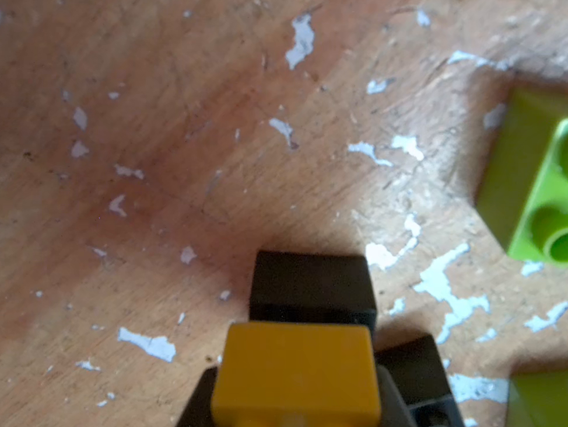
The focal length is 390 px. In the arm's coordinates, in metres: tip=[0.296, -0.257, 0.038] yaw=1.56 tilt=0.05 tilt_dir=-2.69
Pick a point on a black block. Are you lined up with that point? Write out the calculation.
Black block: pixel (309, 288)
Spot straight below the gripper: (291, 388)
Offset right in the picture ≈ 0.005 m
Offset up in the picture ≈ 0.019 m
Picture right, in the arm's axes = (cos(yaw), sin(yaw)) = (cos(1.56), sin(1.56)) = (0.011, 1.000)
Picture up, in the arm's axes = (-sin(yaw), cos(yaw)) = (-1.000, 0.011)
Move = offset right × picture right + offset up × picture up = 0.005 × (0.011, 1.000) + 0.019 × (-1.000, 0.011) = (-0.019, 0.005) m
Goal = tip + move = (0.296, -0.257) + (-0.019, 0.005) = (0.277, -0.252) m
Length of the move = √((-0.019)² + 0.005²) = 0.01965 m
Lined up (within 0.02 m)? 0.01965 < 0.02, so yes
